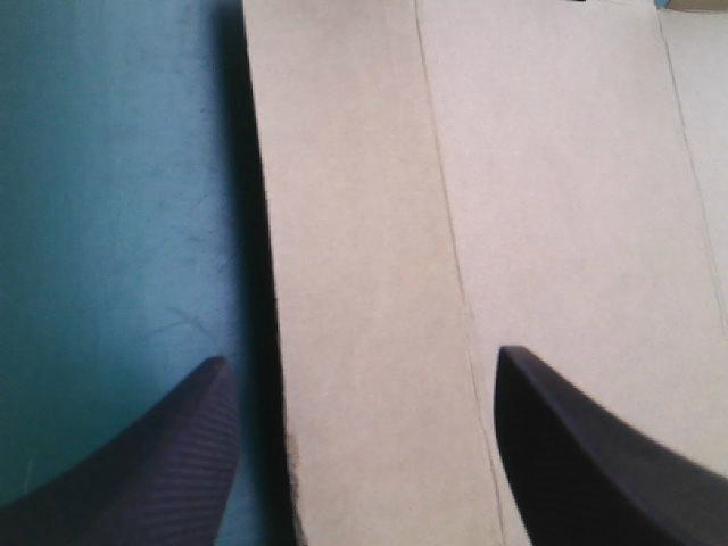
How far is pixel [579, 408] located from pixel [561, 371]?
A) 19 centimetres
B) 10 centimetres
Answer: A) 19 centimetres
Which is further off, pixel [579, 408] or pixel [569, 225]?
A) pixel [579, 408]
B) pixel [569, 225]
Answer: B) pixel [569, 225]
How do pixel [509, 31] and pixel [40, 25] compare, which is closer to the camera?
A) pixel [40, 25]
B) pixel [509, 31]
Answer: A) pixel [40, 25]
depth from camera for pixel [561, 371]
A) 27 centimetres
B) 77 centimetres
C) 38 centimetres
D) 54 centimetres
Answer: A) 27 centimetres
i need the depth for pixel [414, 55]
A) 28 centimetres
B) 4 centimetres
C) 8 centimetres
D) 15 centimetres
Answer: A) 28 centimetres
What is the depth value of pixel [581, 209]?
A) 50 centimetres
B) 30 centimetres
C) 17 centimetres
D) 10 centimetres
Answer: B) 30 centimetres
